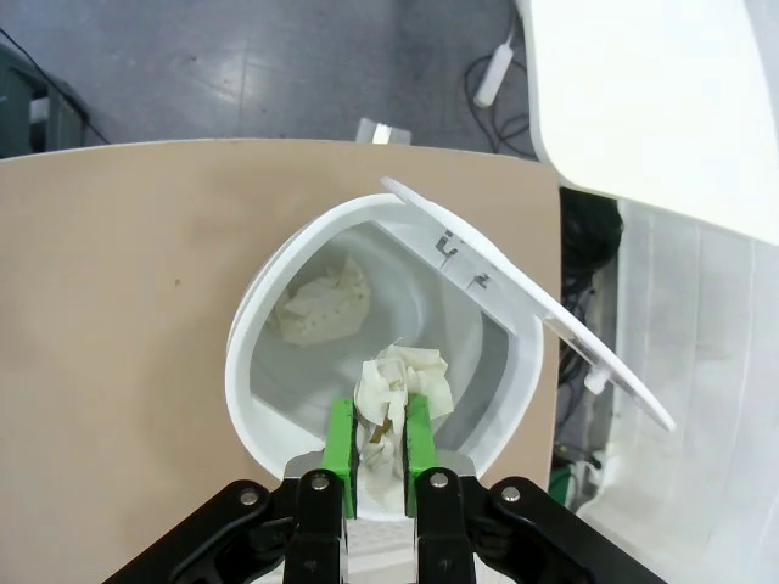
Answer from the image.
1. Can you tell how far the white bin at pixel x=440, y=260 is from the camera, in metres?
0.189 m
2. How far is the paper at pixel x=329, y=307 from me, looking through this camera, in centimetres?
27.1 cm
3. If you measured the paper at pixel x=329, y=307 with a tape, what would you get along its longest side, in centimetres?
6.3 cm
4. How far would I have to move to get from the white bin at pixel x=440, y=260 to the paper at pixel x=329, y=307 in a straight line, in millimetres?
103 mm
